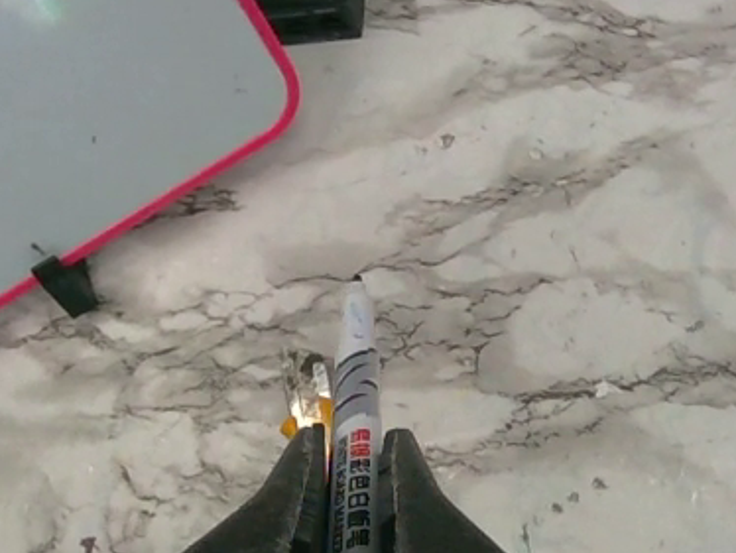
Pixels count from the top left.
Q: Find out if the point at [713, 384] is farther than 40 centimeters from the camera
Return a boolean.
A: False
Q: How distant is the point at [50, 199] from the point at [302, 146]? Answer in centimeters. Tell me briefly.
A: Close to 12 centimeters.
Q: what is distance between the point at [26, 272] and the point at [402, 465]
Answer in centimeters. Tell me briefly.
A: ~30 centimeters
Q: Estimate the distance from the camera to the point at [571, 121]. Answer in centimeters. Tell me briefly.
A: Approximately 35 centimeters.
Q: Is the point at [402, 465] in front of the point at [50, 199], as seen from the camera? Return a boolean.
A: True
